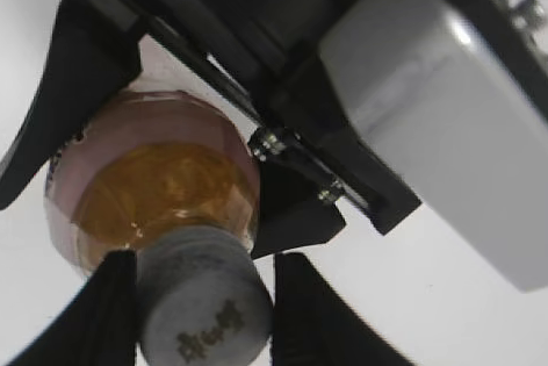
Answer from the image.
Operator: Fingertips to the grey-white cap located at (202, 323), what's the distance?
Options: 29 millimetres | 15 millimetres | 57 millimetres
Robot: 15 millimetres
